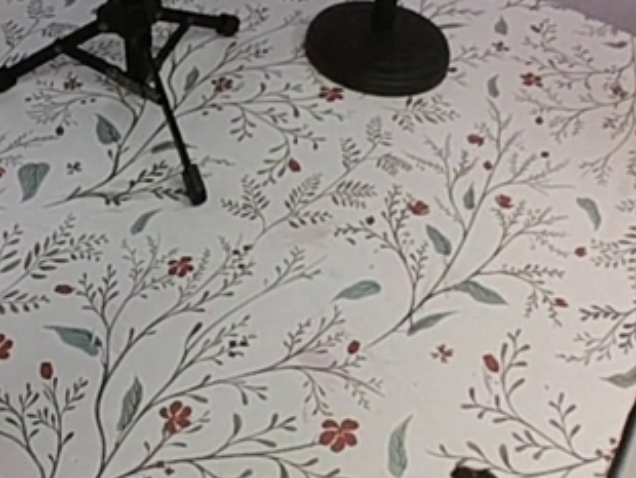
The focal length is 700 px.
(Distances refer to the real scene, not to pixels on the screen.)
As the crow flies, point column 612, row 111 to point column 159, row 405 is 0.391 m.
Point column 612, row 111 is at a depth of 0.499 m.
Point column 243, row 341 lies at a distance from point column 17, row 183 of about 0.172 m.
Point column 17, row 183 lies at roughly 0.389 m from the camera.
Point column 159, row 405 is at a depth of 0.309 m.
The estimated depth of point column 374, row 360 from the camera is 0.339 m.
